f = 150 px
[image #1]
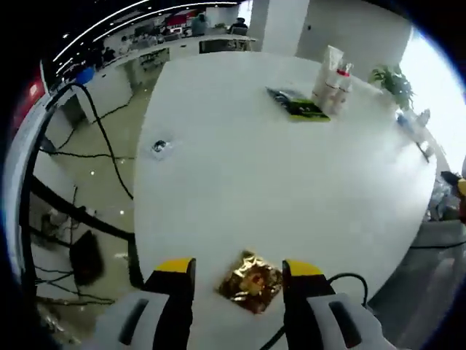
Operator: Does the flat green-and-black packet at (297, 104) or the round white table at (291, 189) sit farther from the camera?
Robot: The flat green-and-black packet.
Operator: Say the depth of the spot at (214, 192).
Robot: 201 millimeters.
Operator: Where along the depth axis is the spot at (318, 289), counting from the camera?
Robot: 65 millimeters.
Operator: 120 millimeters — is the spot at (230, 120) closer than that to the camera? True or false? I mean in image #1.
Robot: False.
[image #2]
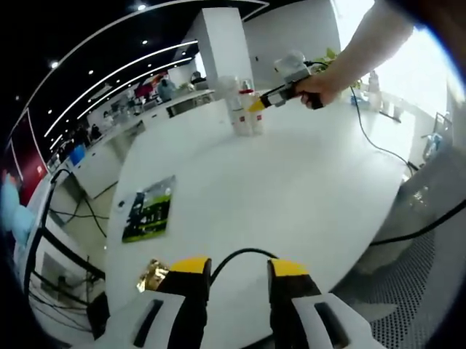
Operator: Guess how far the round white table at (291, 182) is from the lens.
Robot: 257 millimeters.
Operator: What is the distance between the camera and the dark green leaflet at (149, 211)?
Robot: 267 millimeters.
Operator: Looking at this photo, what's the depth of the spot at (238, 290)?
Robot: 148 millimeters.
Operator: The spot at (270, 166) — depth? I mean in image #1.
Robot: 224 millimeters.
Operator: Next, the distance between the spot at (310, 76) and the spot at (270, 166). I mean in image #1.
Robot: 585 millimeters.
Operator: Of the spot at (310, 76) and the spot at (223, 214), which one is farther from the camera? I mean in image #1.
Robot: The spot at (310, 76).
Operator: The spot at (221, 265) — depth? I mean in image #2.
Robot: 175 millimeters.
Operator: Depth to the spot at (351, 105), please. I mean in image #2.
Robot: 604 millimeters.
